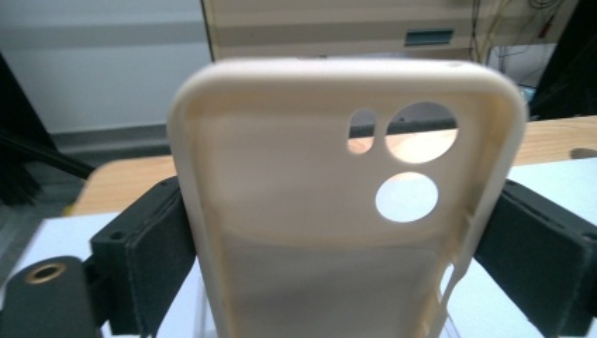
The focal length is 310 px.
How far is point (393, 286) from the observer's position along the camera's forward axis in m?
0.102

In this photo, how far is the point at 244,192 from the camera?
8.1 centimetres

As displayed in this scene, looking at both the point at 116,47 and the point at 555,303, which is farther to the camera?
the point at 116,47

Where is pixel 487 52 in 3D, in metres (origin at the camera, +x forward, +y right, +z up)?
(1.403, 0.872, 0.538)

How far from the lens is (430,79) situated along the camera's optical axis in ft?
0.209

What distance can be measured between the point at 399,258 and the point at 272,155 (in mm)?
52

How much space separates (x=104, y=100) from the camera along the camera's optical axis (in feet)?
3.995

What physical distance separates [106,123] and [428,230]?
4.864 feet

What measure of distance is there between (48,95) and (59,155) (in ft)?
0.978

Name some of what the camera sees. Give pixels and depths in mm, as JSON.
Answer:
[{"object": "cream phone case", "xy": [338, 211], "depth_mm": 85}]

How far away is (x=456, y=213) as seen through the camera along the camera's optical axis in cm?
8.7

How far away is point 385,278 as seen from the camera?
0.323 ft

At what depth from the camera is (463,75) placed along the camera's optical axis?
0.064m

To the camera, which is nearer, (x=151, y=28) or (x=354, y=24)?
(x=151, y=28)

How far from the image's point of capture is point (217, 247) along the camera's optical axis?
8.9cm

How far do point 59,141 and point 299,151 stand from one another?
5.170 ft

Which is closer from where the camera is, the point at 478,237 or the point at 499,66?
the point at 478,237

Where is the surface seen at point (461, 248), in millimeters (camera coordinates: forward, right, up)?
(90, 48, -24)
